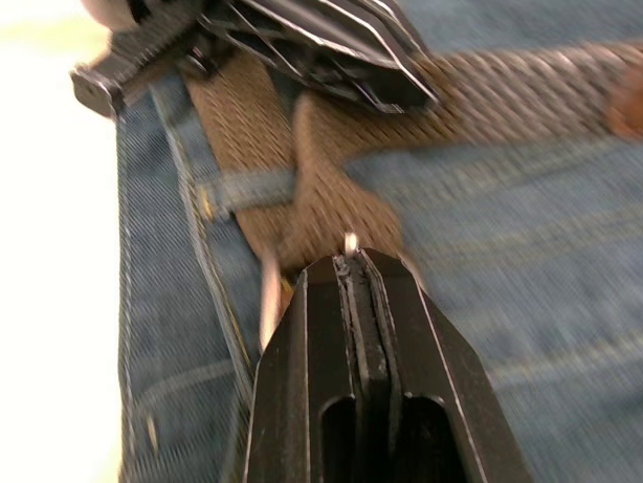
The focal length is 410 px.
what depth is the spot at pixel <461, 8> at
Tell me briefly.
Looks like 17.7 cm.
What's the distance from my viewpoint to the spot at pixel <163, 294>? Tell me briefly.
Estimated at 12.6 cm.
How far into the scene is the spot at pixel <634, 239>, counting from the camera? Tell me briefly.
The camera is 11.4 cm from the spot at pixel <634, 239>.
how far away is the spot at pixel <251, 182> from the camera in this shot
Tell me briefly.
Somewhere near 12.5 cm.
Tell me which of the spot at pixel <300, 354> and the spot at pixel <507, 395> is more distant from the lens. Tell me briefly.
My answer is the spot at pixel <507, 395>.
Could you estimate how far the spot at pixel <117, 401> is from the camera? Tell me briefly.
Its depth is about 12.2 cm.
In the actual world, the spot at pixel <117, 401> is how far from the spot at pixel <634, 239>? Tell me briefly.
Roughly 15.7 cm.
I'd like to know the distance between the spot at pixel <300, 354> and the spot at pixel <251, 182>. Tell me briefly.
Looks like 7.5 cm.
